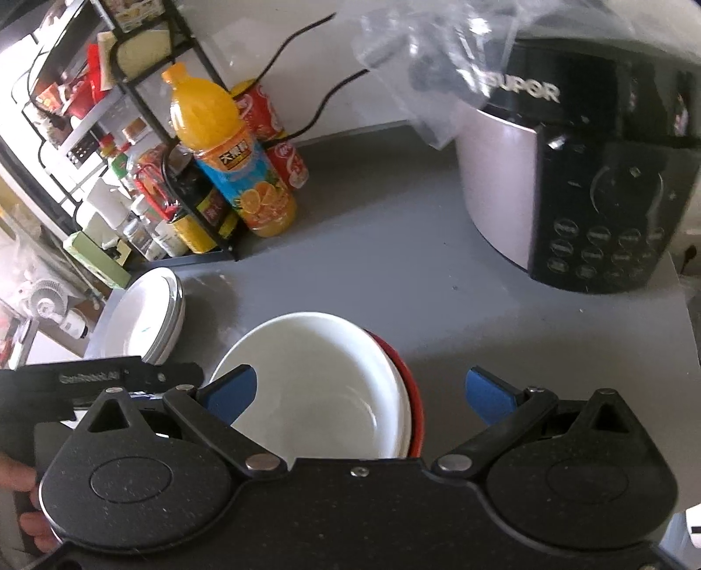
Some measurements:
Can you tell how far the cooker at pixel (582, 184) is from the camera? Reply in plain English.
From the viewpoint of this photo, the cooker at pixel (582, 184) is 157 millimeters away.
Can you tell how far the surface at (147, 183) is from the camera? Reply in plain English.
From the viewpoint of this photo, the surface at (147, 183) is 376 millimeters away.
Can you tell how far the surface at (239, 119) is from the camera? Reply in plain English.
From the viewpoint of this photo, the surface at (239, 119) is 345 millimeters away.
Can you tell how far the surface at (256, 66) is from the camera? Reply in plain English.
From the viewpoint of this photo, the surface at (256, 66) is 394 millimeters away.
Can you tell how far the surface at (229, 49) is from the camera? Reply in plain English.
From the viewpoint of this photo, the surface at (229, 49) is 367 millimeters away.
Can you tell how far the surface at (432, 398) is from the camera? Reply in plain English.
From the viewpoint of this photo, the surface at (432, 398) is 271 millimeters away.
